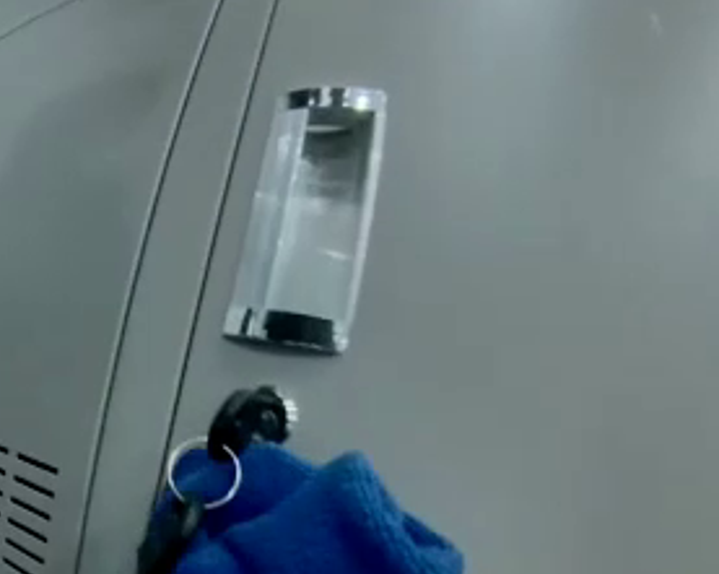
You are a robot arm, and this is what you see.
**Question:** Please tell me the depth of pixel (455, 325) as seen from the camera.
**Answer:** 0.129 m

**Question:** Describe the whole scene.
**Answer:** This is a tilted close-up of a grey cabinet or locker with a shiny recessed handle. Below the handle, a key with a black head sits in the lock with a ring hanging from it, and a bunched blue cloth is at the bottom. Dark vent slots are visible in the panel at the lower left.

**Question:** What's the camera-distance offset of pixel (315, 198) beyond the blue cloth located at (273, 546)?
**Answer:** 0.075 m

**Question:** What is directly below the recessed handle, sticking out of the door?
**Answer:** A black-headed key in a lock

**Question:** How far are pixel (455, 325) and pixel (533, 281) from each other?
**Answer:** 0.029 m

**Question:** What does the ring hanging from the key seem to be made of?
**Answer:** It seems to be made of shiny metal.

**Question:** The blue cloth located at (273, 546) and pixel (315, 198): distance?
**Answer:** 0.116 m

